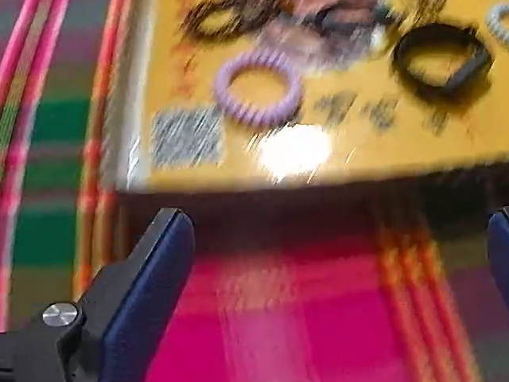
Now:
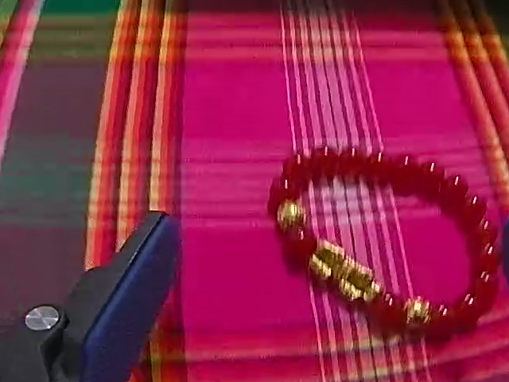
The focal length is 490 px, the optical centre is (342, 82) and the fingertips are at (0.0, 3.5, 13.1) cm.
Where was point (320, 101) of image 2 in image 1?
[258, 351]
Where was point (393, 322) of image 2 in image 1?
out of view
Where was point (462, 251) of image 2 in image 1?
out of view
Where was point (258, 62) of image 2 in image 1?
[201, 316]
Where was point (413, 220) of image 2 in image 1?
out of view
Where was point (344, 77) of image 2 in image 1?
[281, 323]
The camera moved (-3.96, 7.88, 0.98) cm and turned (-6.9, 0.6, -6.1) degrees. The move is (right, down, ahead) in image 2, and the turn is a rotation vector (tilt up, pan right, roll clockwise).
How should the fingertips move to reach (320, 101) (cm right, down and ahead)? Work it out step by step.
In image 1: (258, 351)
Lens distortion: too large to triangulate
Estimated depth ≈ 18.4 cm
Right of the camera = (x - centre x) × depth / focal length = (320 - 342) × 18.4 / 490 = -0.8 cm
Down from the camera = (y - centre y) × depth / focal length = (101 - 82) × 18.4 / 490 = 0.7 cm
Offset = (right, down, depth) - fingertips = (-0.8, 0.7, 18.4) - (0.0, 3.5, 13.1) = (-0.8, -2.8, 5.3) cm
Would the fingertips close on that exact spot? no
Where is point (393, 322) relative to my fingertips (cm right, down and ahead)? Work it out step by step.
In image 1: out of view, so can't triangulate
Estimated depth ≈ 13.7 cm
Right of the camera ≈ 1.6 cm
Down from the camera ≈ 7.4 cm
Offset = (right, down, depth) - fingertips = (1.6, 7.4, 13.7) - (0.0, 3.5, 13.1) = (1.6, 3.9, 0.6) cm
Would the fingertips close on that exact spot? no
